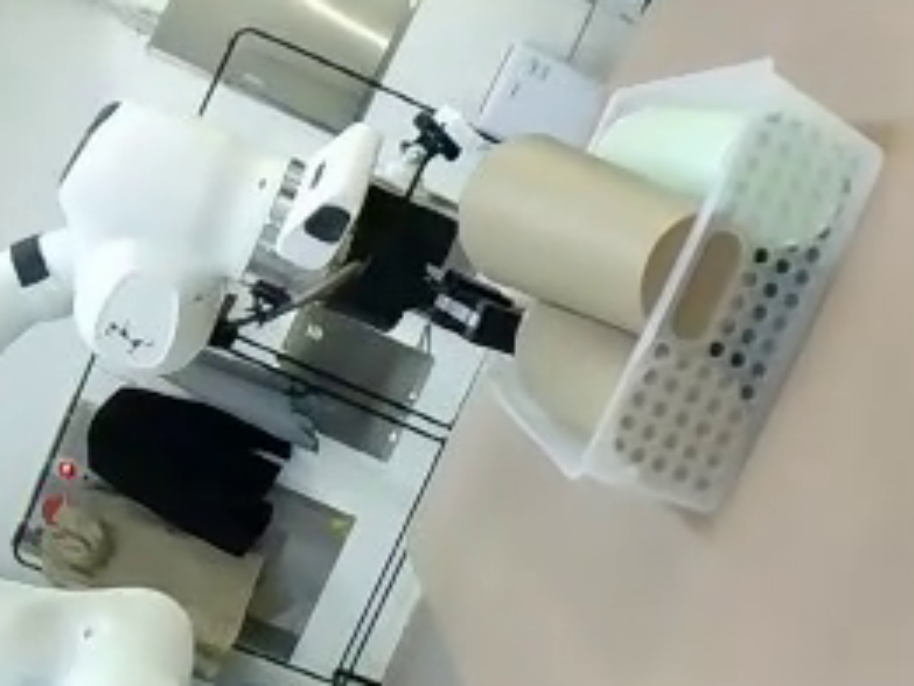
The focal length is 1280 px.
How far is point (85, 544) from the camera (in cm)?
405.5
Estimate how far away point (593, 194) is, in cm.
57.8
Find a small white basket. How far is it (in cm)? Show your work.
Position in the image: (796, 176)
Endpoints: (599, 479), (772, 74)
Size in pixels = √((772 − 599)² + (479 − 74)²) = 440 px
Real size ≈ 20.2 cm
Distance = focal length × real size / size in pixels = 1280 × 20.2 / 440 = 58.8 cm
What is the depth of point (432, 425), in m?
4.28
